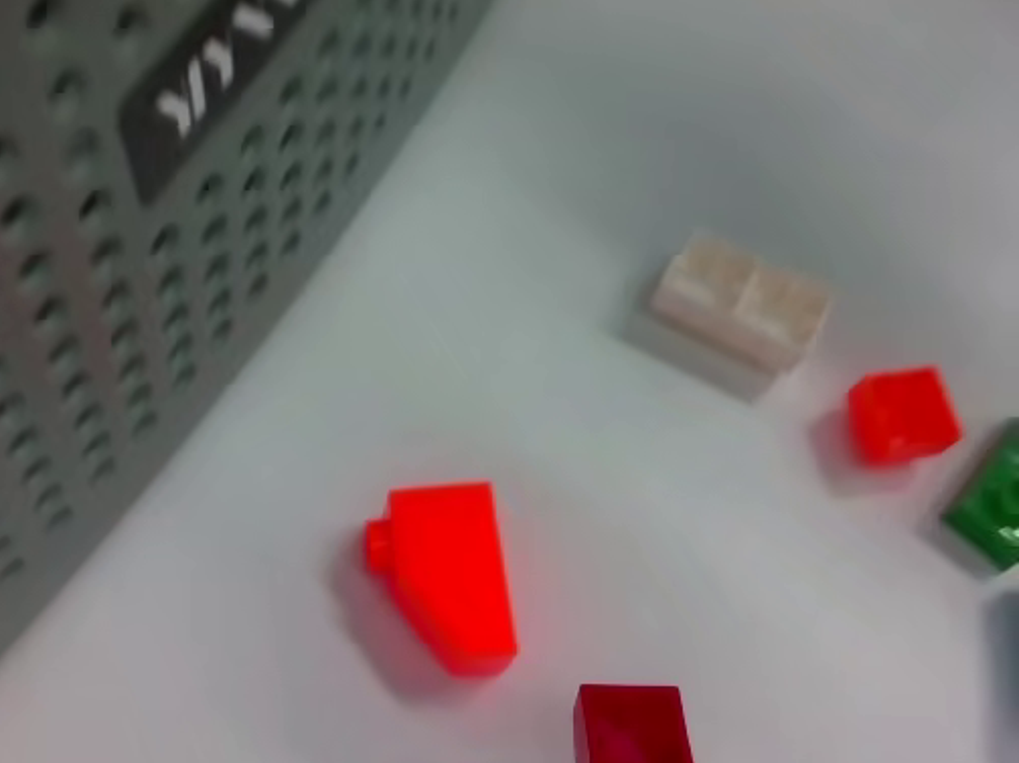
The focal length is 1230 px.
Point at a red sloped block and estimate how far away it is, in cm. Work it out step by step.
Pixel: (436, 545)
Edge pixels: (423, 488), (453, 672)
Apparent size = sqrt((453 - 423)^2 + (672 - 488)^2) = 186 px
True size ≈ 3.3 cm
Distance = focal length * true size / apparent size = 1230 * 3.3 / 186 = 21.8 cm
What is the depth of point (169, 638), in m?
0.22
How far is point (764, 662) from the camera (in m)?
0.23
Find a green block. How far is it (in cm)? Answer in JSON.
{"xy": [981, 515], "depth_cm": 23.5}
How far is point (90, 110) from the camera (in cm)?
12.9
